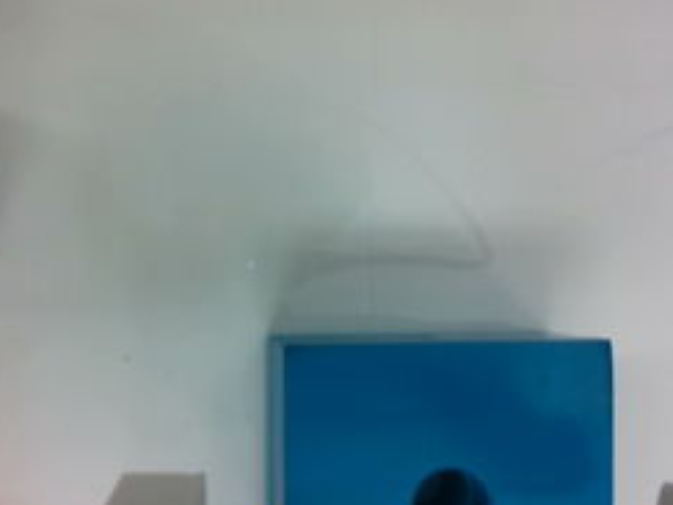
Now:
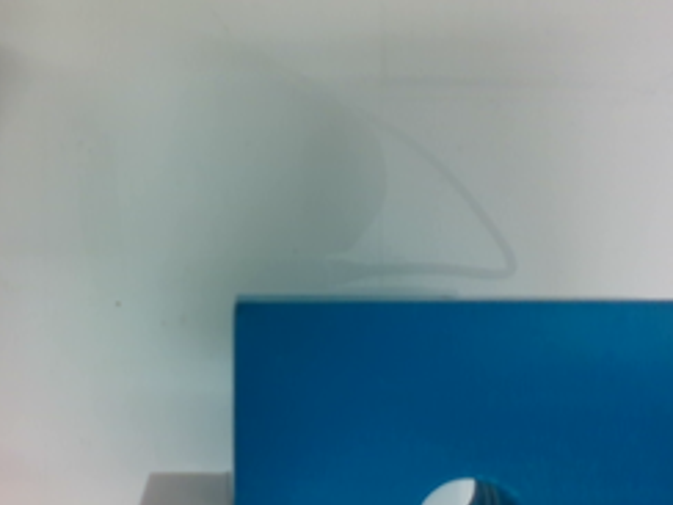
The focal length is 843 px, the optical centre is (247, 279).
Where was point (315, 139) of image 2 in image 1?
[314, 201]
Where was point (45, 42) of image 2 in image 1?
[57, 112]
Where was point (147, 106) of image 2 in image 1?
[154, 171]
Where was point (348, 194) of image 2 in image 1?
[345, 253]
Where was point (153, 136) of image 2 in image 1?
[159, 200]
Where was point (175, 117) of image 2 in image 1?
[180, 181]
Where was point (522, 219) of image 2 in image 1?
[509, 275]
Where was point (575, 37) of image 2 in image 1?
[559, 102]
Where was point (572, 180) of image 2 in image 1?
[556, 238]
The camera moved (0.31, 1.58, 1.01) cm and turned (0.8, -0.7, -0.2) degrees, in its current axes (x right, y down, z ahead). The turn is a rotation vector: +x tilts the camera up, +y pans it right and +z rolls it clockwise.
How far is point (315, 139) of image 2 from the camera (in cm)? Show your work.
Same point in image 1: (314, 201)
Lens distortion: small
Corrected for the turn = (314, 201) rotated by (-0.8, 0.7, 0.2) degrees = (325, 213)
Shift in y = 213 - 139 = 74 px
Pixels from centre = 213 - 279 = -66 px
Depth = (focal length * move down - pixels from centre * move ahead) / shift = (843 * 1.58 - (-66) * 1.01) / 74 = (1331.94 - (-66.66)) / 74 = 1398.6 / 74 = 18.9 cm
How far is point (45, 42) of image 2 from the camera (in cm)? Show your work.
Same point in image 1: (57, 112)
Lens distortion: small
Corrected for the turn = (57, 112) rotated by (-0.8, 0.7, 0.2) degrees = (69, 124)
Shift in y = 124 - 42 = 82 px
Pixels from centre = 124 - 279 = -155 px
Depth = (focal length * move down - pixels from centre * move ahead) / shift = (843 * 1.58 - (-155) * 1.01) / 82 = (1331.94 - (-156.55)) / 82 = 1488.49 / 82 = 18.2 cm
